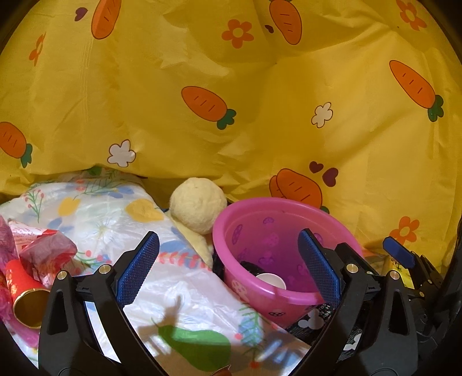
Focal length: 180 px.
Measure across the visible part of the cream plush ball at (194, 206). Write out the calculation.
Real size: about 12.1 cm
Edges: (184, 224), (211, 180)
Apparent size = sqrt((211 - 184)^2 + (224 - 180)^2) = 52 px
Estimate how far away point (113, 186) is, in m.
0.344
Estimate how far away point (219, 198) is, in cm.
40.6
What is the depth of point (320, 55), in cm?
30.9
